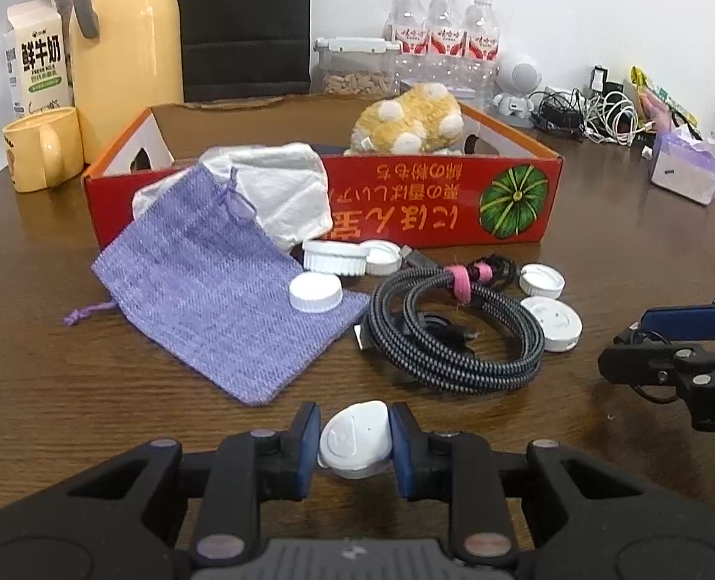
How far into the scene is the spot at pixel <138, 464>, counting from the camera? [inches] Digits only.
3.3
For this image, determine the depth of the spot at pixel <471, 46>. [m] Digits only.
0.653
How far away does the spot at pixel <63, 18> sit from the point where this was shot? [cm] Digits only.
44.6
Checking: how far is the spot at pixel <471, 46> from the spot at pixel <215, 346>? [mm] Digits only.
661
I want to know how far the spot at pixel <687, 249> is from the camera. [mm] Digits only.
367
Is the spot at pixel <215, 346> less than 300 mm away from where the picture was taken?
Yes
